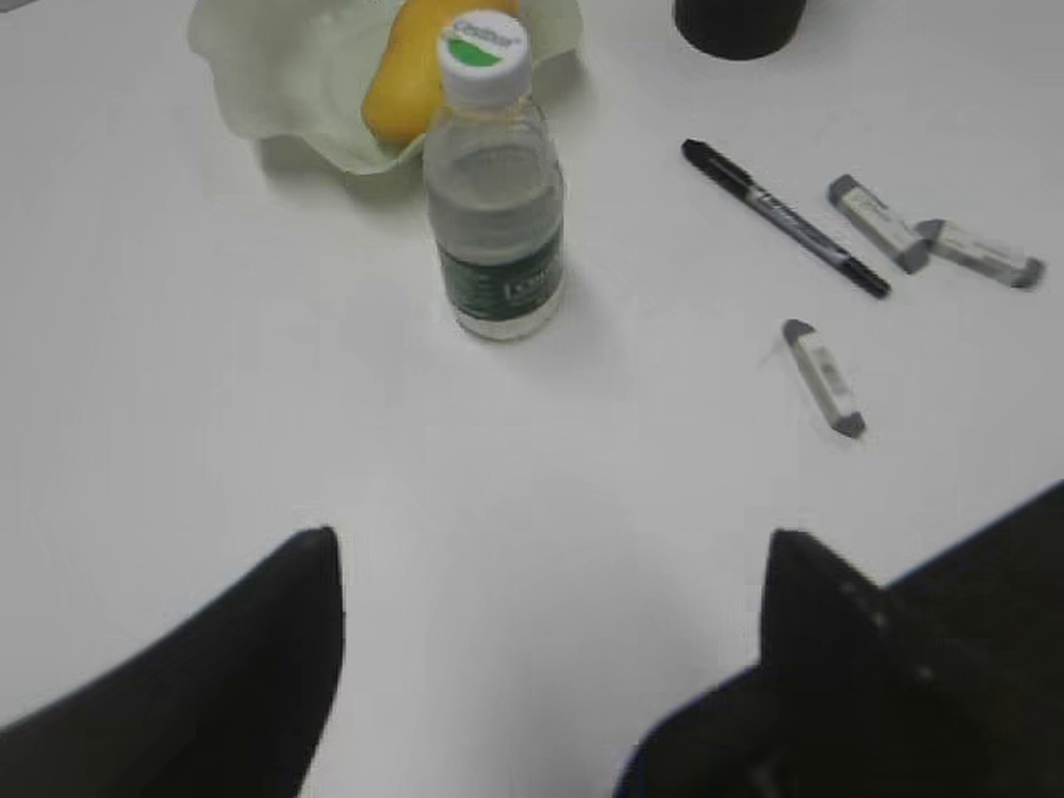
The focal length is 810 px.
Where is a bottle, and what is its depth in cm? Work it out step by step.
Pixel: (494, 200)
Opposite edges: (424, 184), (561, 168)
Size in the image = sqrt((561 - 424)**2 + (184 - 168)**2) = 138 px
True size ~ 5.5 cm
Distance = focal length * true size / size in the image = 810 * 5.5 / 138 = 32.3 cm
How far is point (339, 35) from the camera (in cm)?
50.9
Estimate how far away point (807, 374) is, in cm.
39.9
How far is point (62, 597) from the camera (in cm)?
36.1
